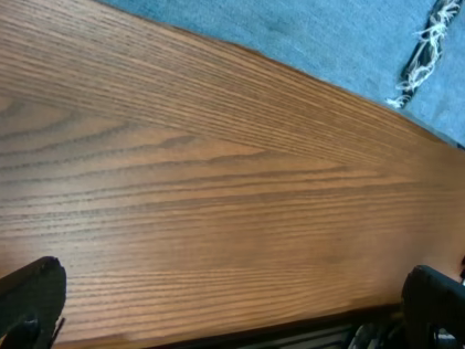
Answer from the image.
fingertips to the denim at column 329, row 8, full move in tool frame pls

72 mm right, 50 mm up, 225 mm forward

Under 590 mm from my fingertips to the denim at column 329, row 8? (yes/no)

yes

